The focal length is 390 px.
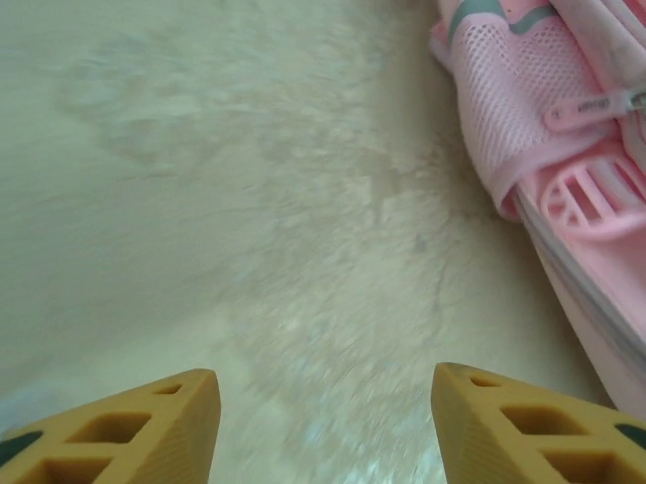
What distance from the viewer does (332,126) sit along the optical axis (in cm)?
22.2

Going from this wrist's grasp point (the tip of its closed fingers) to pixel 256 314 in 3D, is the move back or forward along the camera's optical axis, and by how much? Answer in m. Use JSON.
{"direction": "forward", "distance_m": 0.089}

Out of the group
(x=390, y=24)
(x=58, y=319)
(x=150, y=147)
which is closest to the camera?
(x=58, y=319)

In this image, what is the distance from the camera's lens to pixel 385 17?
10.11 inches

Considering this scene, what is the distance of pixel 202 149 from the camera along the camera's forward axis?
0.198 m

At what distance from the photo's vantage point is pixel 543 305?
22.7 centimetres

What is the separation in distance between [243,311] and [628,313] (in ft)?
0.563

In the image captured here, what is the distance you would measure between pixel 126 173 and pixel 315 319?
4.45 inches

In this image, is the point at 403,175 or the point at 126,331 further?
the point at 403,175

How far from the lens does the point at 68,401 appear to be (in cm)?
15.4

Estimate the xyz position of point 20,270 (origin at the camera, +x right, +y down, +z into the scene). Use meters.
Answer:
(-0.124, 0.013, 0.162)

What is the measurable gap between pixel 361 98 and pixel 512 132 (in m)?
0.088

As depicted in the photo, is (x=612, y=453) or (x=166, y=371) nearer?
(x=612, y=453)

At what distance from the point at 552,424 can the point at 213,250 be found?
0.150 meters

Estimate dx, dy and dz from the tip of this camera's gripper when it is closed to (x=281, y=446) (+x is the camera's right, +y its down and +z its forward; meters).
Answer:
(-0.017, 0.056, 0.076)

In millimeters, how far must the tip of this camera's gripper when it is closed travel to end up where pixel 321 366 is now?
94

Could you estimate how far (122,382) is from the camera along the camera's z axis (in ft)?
0.528

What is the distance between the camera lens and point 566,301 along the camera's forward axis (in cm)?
19.1

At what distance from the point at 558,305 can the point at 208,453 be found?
21.9cm

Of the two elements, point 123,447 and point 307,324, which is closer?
point 123,447

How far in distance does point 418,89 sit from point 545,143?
92mm

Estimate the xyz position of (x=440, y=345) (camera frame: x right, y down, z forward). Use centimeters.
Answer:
(6.3, 5.5, 20.3)

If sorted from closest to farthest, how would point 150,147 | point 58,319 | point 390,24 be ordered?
point 58,319 < point 150,147 < point 390,24

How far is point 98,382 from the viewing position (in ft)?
0.520

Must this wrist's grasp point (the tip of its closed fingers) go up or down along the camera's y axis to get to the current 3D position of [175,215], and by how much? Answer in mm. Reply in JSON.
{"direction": "up", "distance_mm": 46}

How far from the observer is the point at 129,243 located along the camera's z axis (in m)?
0.176

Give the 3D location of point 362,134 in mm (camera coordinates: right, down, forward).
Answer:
(25, -60, 226)
